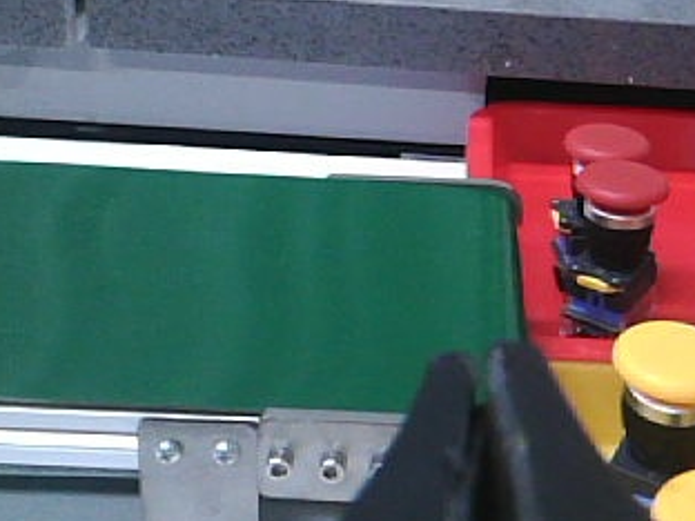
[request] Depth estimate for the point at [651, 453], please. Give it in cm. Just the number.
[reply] 33.5
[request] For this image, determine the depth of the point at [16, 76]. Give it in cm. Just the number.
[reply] 63.7
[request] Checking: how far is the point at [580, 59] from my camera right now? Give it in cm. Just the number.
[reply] 58.0
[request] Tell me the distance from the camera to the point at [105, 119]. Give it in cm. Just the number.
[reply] 64.6
